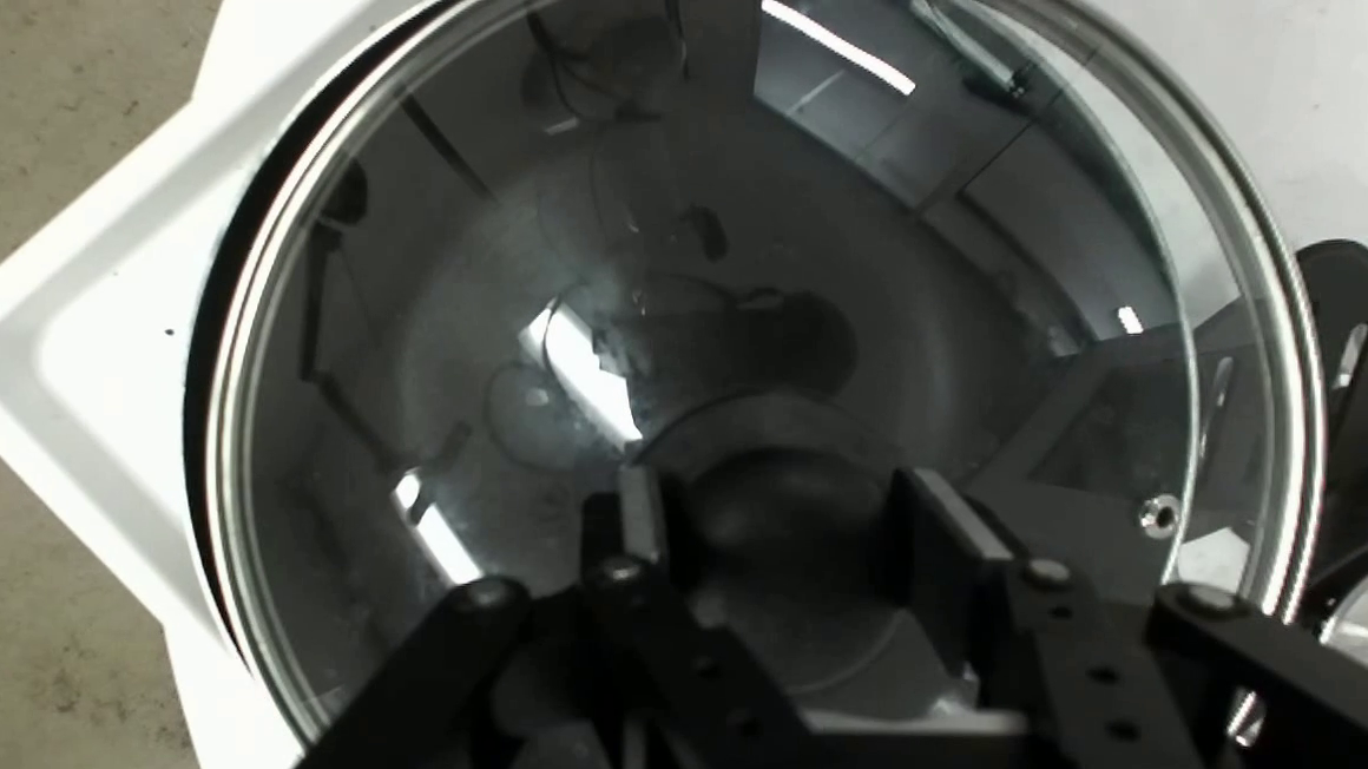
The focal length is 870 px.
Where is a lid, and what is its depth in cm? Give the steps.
Location: (794, 245)
Edges: (215, 376), (1309, 337)
Span in pixels = √((1309 - 215)² + (376 - 337)²) = 1095 px
Actual span ≈ 25.3 cm
Depth = focal length · actual span / span in pixels = 870 · 25.3 / 1095 = 20.1 cm
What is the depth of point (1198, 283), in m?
0.201
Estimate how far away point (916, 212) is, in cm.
21.2
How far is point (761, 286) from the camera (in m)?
0.212
